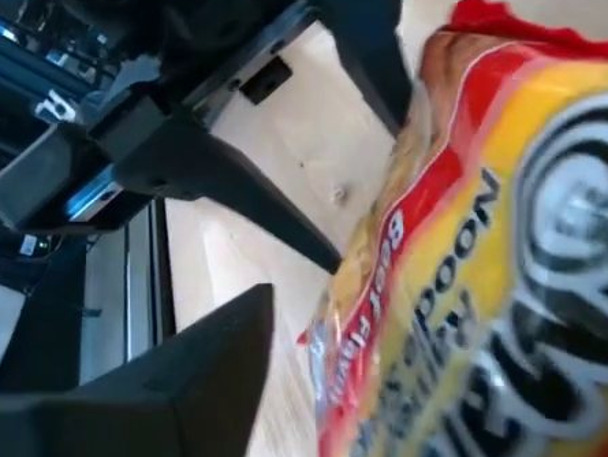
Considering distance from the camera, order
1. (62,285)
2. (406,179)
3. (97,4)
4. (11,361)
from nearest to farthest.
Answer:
(406,179)
(97,4)
(11,361)
(62,285)

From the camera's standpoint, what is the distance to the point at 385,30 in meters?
0.136

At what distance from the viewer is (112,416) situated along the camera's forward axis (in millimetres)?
47

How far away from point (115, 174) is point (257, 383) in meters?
0.082

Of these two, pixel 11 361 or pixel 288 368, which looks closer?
pixel 288 368

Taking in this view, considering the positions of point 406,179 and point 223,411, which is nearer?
point 223,411

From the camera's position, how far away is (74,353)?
9.172ft

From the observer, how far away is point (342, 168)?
0.232 metres

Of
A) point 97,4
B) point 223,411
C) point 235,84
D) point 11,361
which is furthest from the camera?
point 11,361

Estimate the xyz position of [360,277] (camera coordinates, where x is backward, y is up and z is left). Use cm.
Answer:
(-12.2, -1.3, -1.6)

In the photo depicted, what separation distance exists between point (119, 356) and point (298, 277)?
2521 millimetres

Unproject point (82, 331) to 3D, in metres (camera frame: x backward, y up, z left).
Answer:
(-2.986, -0.663, 1.411)

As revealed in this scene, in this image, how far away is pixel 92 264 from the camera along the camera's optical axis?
138.85 inches

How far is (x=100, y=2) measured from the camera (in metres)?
0.129

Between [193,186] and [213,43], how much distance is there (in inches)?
1.77

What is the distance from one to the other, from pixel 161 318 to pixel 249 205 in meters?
0.216

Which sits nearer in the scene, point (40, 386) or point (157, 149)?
point (157, 149)

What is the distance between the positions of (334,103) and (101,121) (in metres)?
0.152

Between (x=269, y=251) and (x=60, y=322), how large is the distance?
3.081m

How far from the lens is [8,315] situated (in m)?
2.601

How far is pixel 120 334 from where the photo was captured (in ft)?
8.409

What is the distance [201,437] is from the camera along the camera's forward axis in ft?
0.218

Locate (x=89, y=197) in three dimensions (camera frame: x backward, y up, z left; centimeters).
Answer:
(-15.7, 1.0, 7.2)
